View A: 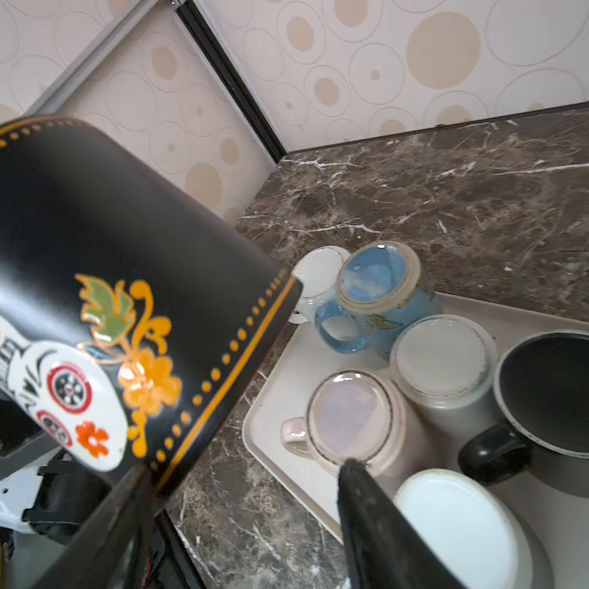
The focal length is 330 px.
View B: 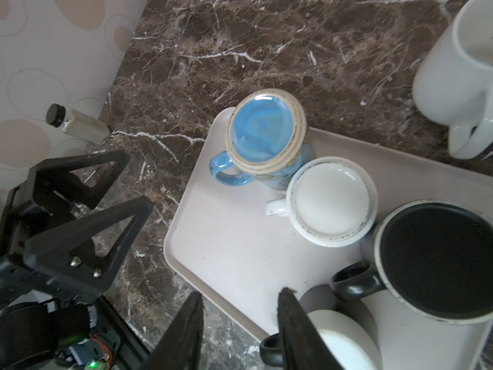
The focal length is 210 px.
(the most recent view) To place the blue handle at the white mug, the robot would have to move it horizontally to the right in the image.
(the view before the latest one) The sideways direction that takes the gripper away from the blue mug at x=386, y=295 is left.
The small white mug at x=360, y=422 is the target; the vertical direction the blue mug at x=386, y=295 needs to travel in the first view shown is down.
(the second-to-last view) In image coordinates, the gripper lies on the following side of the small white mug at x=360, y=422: left.
